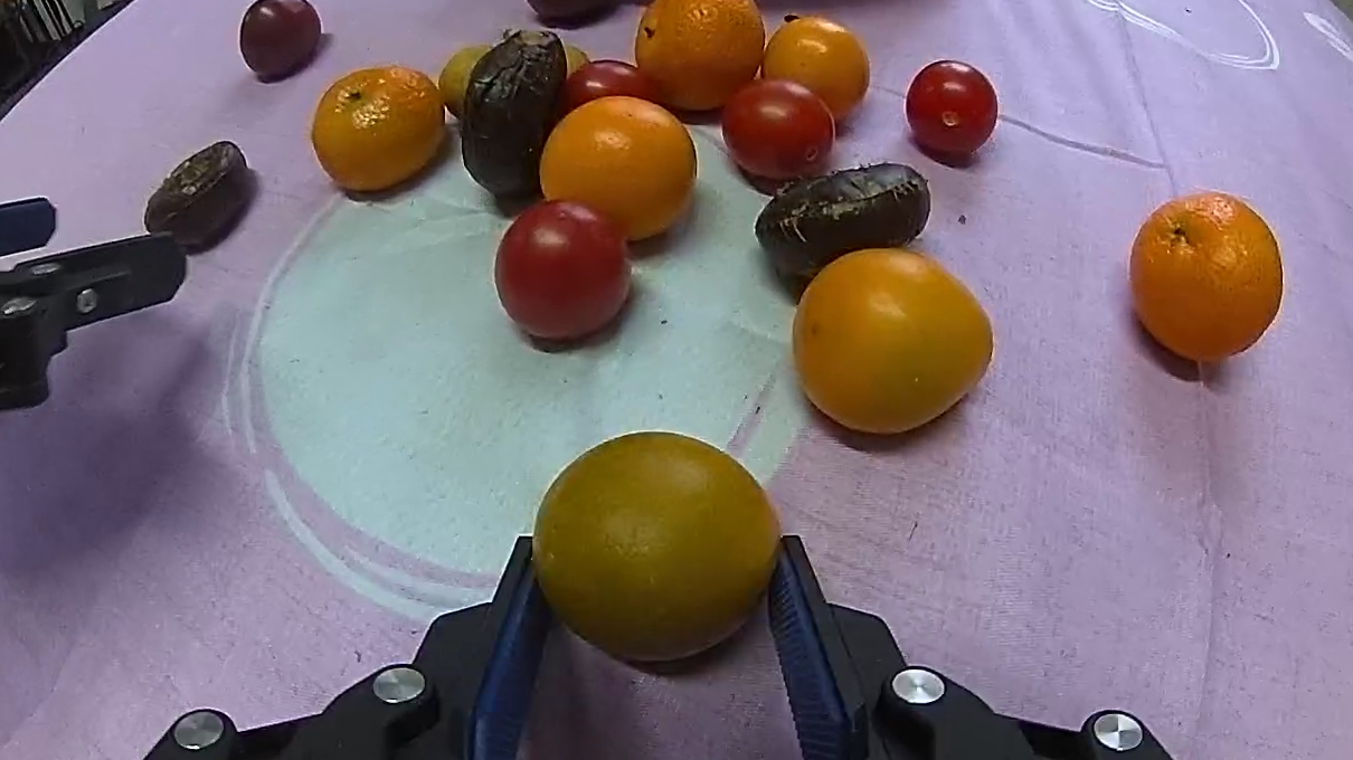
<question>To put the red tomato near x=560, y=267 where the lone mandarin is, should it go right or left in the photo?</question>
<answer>Right</answer>
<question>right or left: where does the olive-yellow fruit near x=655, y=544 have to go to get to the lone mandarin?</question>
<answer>Right</answer>
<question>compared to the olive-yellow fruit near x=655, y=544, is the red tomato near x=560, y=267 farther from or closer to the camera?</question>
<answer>Farther</answer>
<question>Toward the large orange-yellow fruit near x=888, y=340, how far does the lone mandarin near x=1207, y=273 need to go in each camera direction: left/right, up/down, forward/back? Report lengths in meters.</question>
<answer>Left by 0.087 m, then down by 0.018 m, then back by 0.002 m</answer>
